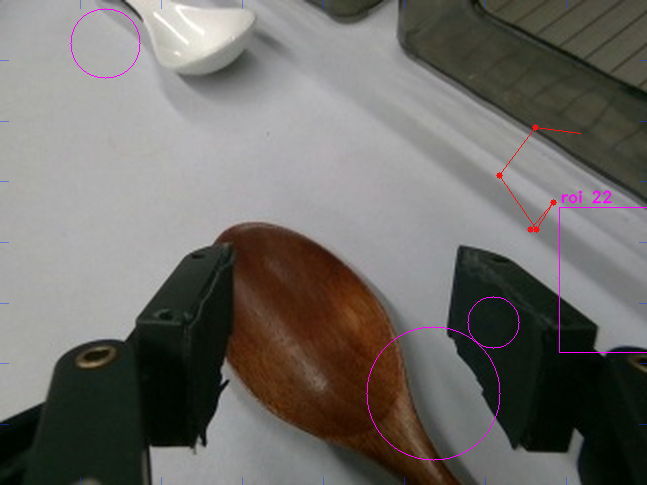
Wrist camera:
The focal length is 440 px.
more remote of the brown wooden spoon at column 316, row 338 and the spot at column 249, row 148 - the spot at column 249, row 148
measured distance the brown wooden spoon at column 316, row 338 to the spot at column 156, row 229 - 7.3 cm
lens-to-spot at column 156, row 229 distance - 15.2 cm
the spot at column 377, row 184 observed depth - 15.0 cm
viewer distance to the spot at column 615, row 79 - 11.8 cm
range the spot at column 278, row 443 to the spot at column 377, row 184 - 8.6 cm
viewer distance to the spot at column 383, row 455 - 10.3 cm
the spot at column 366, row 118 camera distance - 16.6 cm
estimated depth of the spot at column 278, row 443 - 11.3 cm
